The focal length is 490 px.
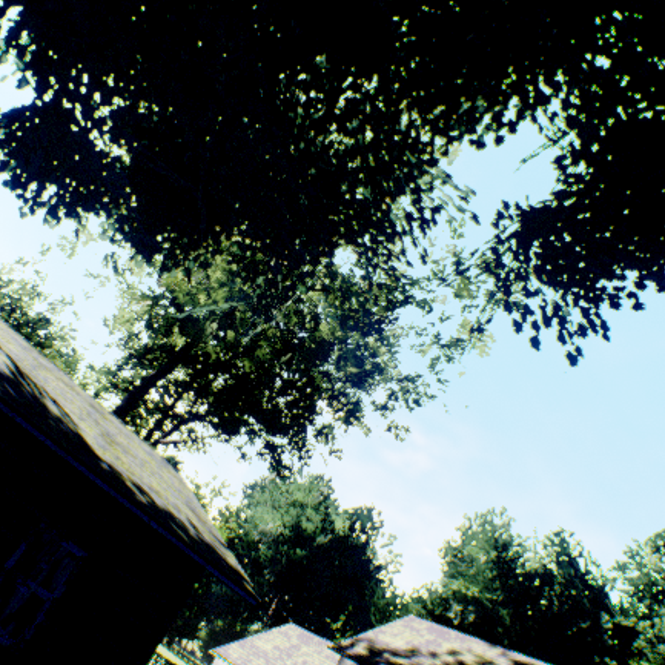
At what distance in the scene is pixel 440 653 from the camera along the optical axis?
27.8 meters

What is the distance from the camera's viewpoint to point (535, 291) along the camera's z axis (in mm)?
11558

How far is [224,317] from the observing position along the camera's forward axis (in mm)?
22923

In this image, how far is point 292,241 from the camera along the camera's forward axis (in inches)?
475

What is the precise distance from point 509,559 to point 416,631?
112 feet

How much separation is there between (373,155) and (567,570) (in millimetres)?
63048

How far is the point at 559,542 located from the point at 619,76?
6638 centimetres

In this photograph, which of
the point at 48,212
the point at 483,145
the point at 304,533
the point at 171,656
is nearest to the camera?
the point at 48,212

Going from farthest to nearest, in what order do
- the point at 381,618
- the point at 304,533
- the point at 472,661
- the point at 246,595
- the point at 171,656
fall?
the point at 304,533 → the point at 171,656 → the point at 381,618 → the point at 472,661 → the point at 246,595

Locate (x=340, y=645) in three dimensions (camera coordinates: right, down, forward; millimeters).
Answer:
(239, 17829, 28374)

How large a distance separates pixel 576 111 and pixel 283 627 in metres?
39.2

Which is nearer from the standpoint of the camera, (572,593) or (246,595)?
(246,595)

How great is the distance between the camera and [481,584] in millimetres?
54985

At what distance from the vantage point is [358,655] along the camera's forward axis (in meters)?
27.3

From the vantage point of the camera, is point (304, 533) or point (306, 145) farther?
point (304, 533)

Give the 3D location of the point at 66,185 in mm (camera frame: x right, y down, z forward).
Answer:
(-4112, -2281, 7126)

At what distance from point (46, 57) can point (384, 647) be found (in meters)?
31.6

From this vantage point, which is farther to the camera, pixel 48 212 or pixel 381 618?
pixel 381 618

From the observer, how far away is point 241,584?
8.41 meters

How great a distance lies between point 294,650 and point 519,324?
34.0m

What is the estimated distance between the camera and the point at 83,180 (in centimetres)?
792

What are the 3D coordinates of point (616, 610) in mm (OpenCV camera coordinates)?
(30479, 30276, 57762)

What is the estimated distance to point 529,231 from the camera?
26.5 ft
